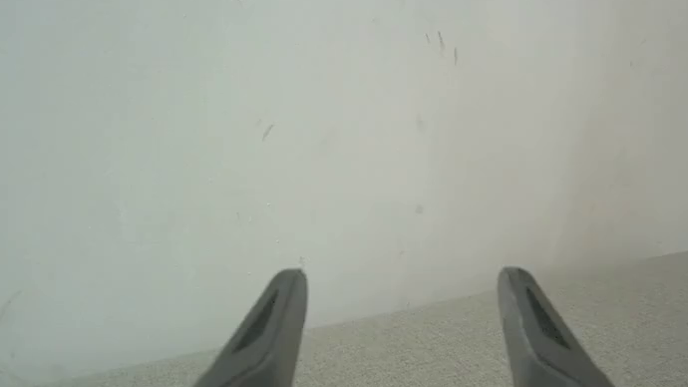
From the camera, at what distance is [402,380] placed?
10.88 inches

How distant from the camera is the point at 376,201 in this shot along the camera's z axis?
0.467 meters

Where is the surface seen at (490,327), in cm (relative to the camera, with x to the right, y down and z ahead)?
(10.2, 9.4, 33.0)

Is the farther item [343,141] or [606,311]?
[343,141]

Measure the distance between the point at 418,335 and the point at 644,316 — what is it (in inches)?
7.00

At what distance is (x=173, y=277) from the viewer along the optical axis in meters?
0.416

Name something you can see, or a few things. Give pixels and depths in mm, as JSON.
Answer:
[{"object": "plain white wall", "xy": [182, 65], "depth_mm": 372}]

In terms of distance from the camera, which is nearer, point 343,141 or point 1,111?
point 1,111

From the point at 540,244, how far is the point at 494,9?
286 millimetres

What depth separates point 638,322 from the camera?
330 mm

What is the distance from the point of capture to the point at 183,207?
40.2cm

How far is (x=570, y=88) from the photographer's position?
522 mm

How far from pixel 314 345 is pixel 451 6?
1.026 ft

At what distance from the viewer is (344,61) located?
415 mm

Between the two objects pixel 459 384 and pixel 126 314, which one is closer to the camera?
pixel 459 384

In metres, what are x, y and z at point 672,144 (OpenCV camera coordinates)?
(0.459, -0.071, 0.628)

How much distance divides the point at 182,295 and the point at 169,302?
12mm

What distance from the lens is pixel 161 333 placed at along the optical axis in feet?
1.396
